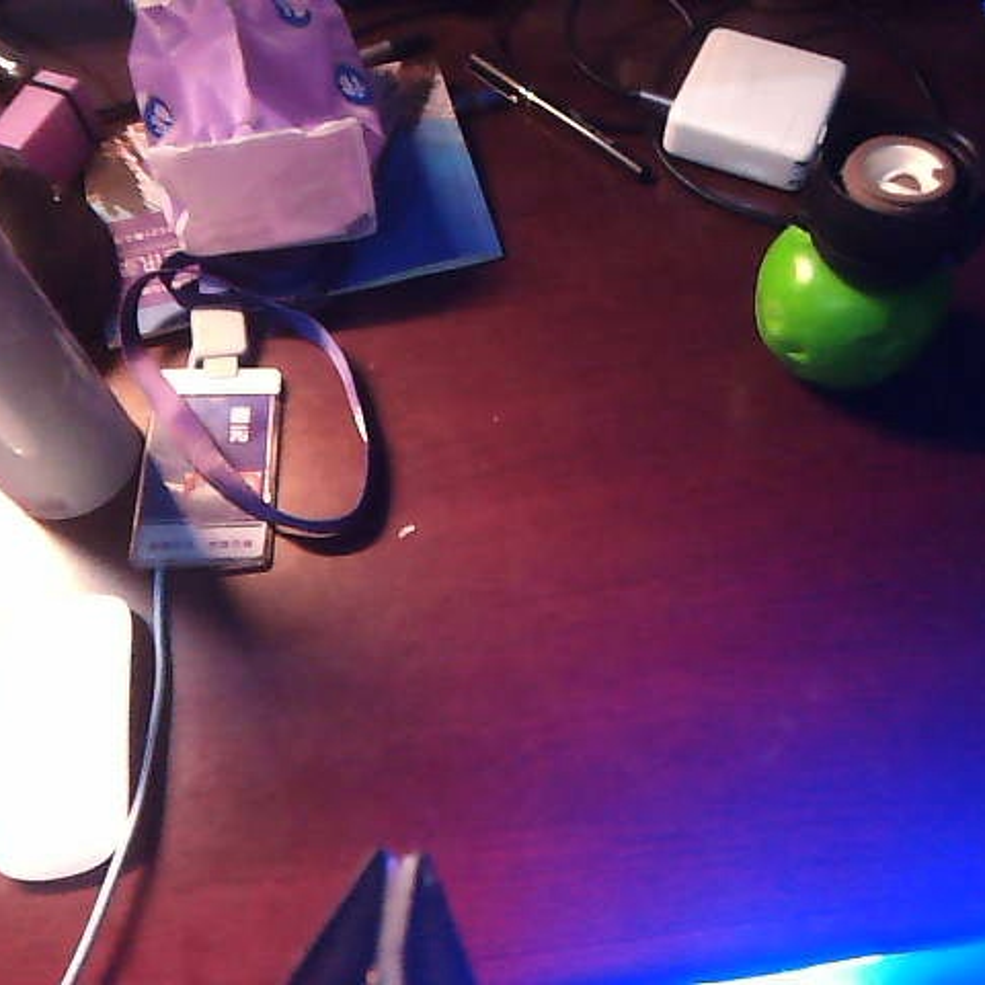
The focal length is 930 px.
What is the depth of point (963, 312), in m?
0.46
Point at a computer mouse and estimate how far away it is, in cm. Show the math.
Pixel: (54, 686)
Endpoints: (49, 880), (56, 603)
Size in the image = sqrt((56 - 49)**2 + (880 - 603)**2) = 277 px
Physical size ~ 11.1 cm
Depth = focal length * physical size / size in the image = 930 * 11.1 / 277 = 37.3 cm
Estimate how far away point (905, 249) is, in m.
0.35
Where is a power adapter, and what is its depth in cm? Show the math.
Pixel: (752, 107)
Endpoints: (682, 84), (826, 130)
Size in the image = sqrt((826 - 682)**2 + (130 - 84)**2) = 151 px
Physical size ~ 8.0 cm
Depth = focal length * physical size / size in the image = 930 * 8.0 / 151 = 49.3 cm
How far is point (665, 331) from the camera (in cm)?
46.6
